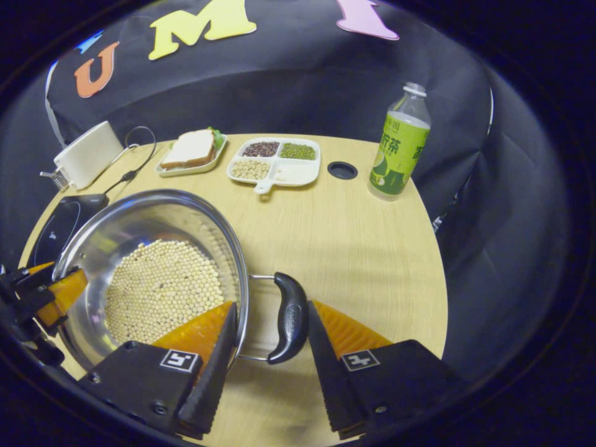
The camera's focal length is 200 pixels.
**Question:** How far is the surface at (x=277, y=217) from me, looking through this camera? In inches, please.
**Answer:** about 10.7 in

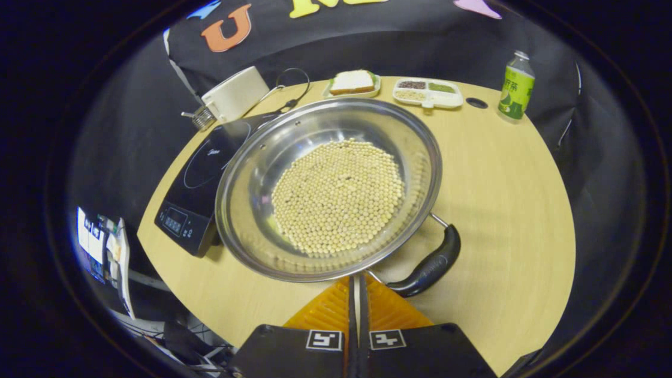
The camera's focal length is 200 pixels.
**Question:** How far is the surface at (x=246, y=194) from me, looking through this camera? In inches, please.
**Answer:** about 9.3 in

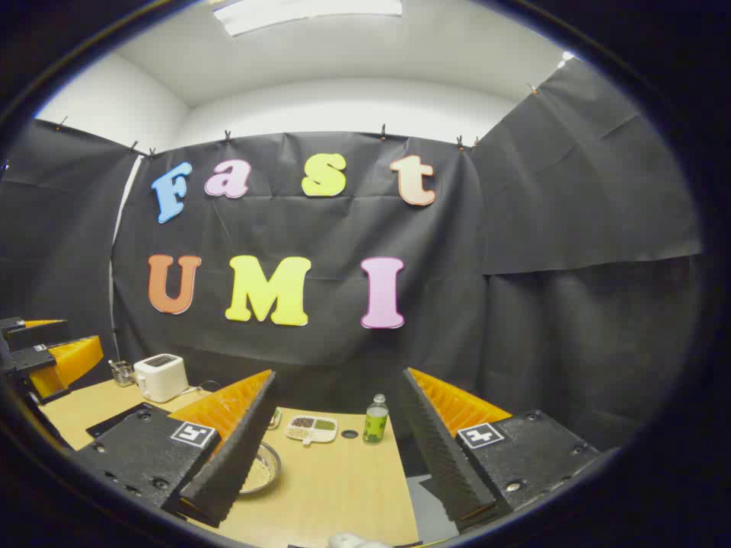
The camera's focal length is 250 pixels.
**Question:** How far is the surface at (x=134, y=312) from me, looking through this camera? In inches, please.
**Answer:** about 31.5 in

